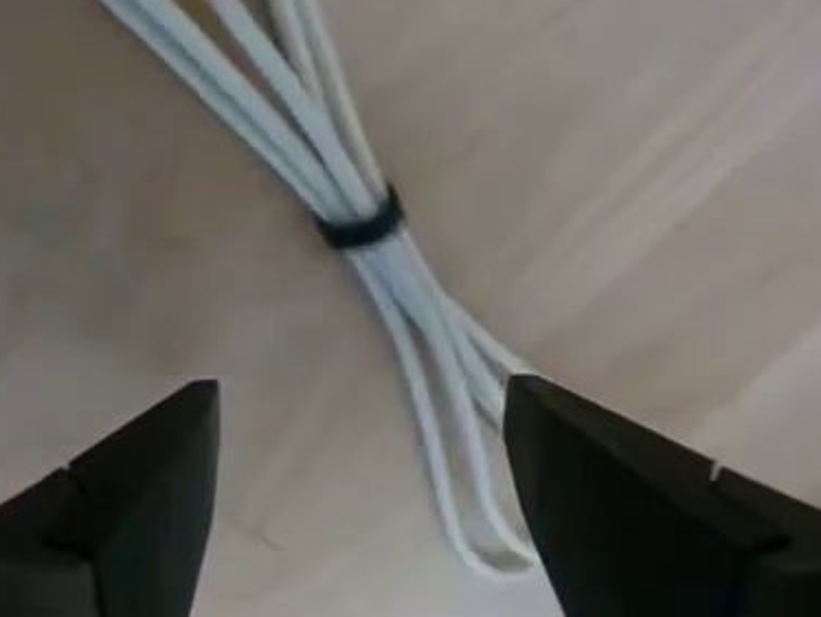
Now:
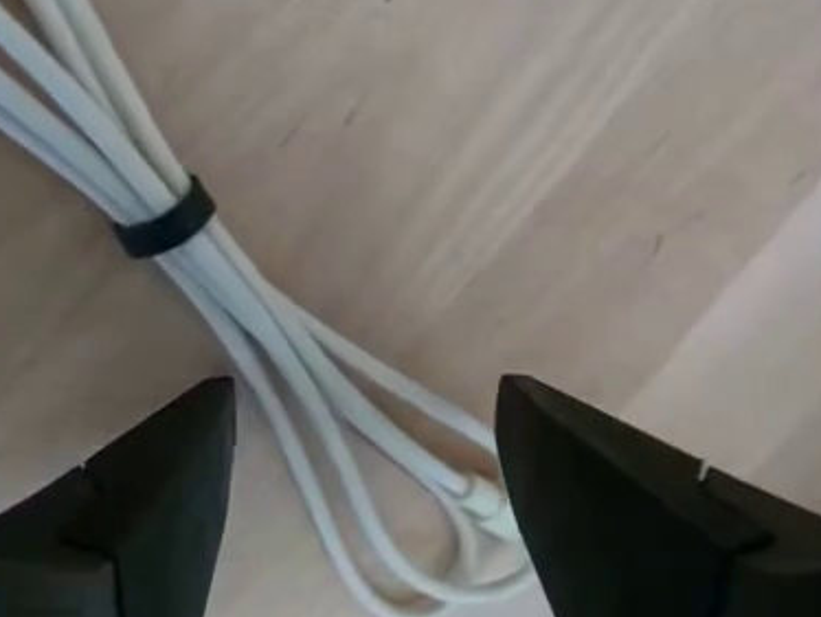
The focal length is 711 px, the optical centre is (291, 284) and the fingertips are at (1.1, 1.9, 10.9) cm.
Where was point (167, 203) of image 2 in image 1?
[368, 208]
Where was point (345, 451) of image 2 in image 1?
[476, 427]
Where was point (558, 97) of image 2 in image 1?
[693, 144]
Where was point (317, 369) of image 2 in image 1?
[461, 357]
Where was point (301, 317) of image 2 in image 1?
[456, 311]
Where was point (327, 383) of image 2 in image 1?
[467, 369]
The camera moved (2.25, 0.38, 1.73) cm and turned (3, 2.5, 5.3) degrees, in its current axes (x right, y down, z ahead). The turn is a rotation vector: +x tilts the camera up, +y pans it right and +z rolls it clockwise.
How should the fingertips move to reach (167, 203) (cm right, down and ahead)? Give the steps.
In image 1: (368, 208)
Lens distortion: small
With the camera's turn undone = (368, 208) rotated by (-3, -2.5, -5.3) degrees = (331, 240)
Disparity in x = 331 − 167 = 164 px
Pixels from centre = 331 − 291 = 40 px
Depth = (focal length × move right − pixels from centre × move ahead) ÷ disparity = (711 × 2.25 − 40 × 1.73) ÷ 164 = (1599.75 − 69.2) ÷ 164 = 1530.55 ÷ 164 = 9.3 cm
Right of the camera = (x − centre x) × depth ÷ focal length = (167 − 291) × 9.3 ÷ 711 = -1.6 cm
Down from the camera = (y − centre y) × depth ÷ focal length = (203 − 284) × 9.3 ÷ 711 = -1.1 cm
Offset = (right, down, depth) − fingertips = (-1.6, -1.1, 9.3) − (1.1, 1.9, 10.9) = (-2.7, -3.0, -1.6) cm
Between the fingers? no
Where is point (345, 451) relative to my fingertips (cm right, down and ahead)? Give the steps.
In image 1: (476, 427)
Lens distortion: small
With the camera's turn undone = (476, 427) rotated by (-3, -2.5, -5.3) degrees = (459, 448)
Disparity in x = 459 − 345 = 114 px
Pixels from centre = 459 − 291 = 168 px
Depth = (focal length × move right − pixels from centre × move ahead) ÷ disparity = (711 × 2.25 − 168 × 1.73) ÷ 114 = (1599.75 − 290.64) ÷ 114 = 1309.11 ÷ 114 = 11.5 cm
Right of the camera = (x − centre x) × depth ÷ focal length = (345 − 291) × 11.5 ÷ 711 = 0.9 cm
Down from the camera = (y − centre y) × depth ÷ focal length = (451 − 284) × 11.5 ÷ 711 = 2.7 cm
Offset = (right, down, depth) − fingertips = (0.9, 2.7, 11.5) − (1.1, 1.9, 10.9) = (-0.2, 0.8, 0.6) cm
Between the fingers? maybe
